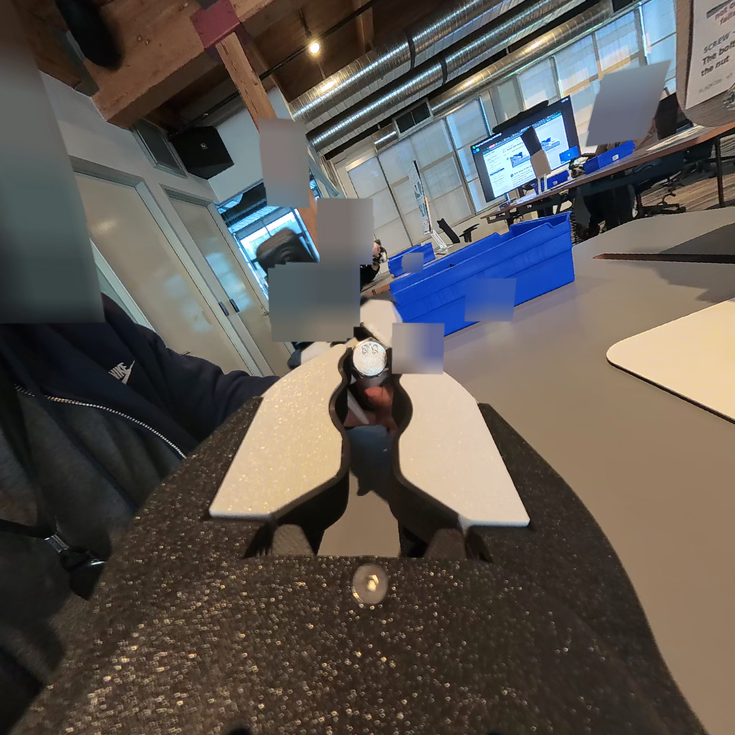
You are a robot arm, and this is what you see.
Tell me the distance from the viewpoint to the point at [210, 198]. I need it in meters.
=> 3.839
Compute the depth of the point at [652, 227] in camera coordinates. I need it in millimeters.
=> 559
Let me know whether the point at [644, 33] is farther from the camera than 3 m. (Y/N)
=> Y
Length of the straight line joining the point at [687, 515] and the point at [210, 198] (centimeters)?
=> 477.6
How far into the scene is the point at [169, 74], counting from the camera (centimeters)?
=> 250.6
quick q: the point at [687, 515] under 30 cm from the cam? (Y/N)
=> Y
